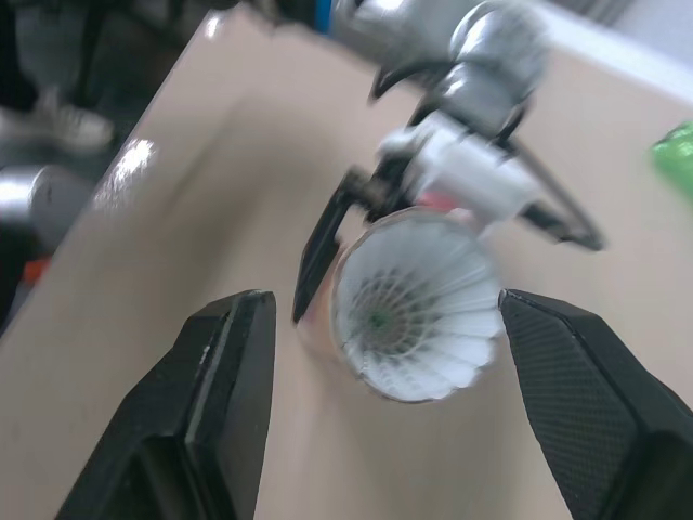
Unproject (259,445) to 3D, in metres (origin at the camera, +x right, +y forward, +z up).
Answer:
(-0.016, 0.077, -0.034)

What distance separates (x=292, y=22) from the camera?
0.271 m

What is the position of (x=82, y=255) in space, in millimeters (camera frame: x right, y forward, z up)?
(-176, 276, 4)

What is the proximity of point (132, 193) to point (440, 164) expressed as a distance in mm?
239

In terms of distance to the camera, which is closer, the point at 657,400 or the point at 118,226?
the point at 657,400

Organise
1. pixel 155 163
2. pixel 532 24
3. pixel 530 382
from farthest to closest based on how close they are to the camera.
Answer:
pixel 155 163, pixel 532 24, pixel 530 382

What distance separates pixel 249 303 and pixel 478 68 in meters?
0.207

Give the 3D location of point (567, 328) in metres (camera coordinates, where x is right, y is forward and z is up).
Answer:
(0.039, 0.074, -0.012)

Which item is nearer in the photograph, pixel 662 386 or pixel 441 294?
pixel 662 386

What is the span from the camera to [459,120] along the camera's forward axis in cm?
23.6

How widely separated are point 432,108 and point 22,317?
0.267 meters

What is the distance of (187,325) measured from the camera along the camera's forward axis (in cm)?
7.5

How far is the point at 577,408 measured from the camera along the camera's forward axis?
7.0 cm

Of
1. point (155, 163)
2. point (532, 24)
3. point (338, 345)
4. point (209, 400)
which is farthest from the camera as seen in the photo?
point (155, 163)

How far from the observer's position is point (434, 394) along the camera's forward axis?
15.4 cm

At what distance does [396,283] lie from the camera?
17.9cm

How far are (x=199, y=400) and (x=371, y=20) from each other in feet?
0.782

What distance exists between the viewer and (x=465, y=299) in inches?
6.98

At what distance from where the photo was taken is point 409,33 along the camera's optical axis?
0.234 metres

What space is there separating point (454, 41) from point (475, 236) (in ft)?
0.428

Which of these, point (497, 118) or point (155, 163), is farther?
point (155, 163)

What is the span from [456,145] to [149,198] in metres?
0.234

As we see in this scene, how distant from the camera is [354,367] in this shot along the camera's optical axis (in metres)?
0.154
